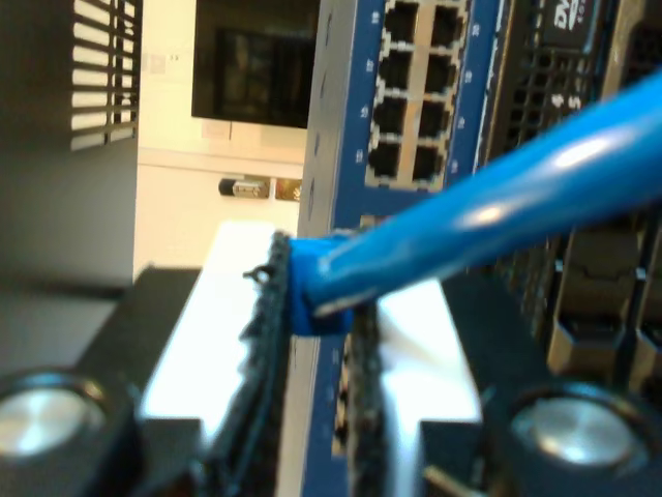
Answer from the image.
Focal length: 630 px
the surface at (188, 64) or the surface at (6, 292) farther away: the surface at (188, 64)
dist the surface at (245, 72) to the surface at (6, 292): 88.8 inches
closest to lens, the surface at (6, 49) or the surface at (631, 227): the surface at (631, 227)
the surface at (245, 72) depth from viewpoint: 96.6 inches
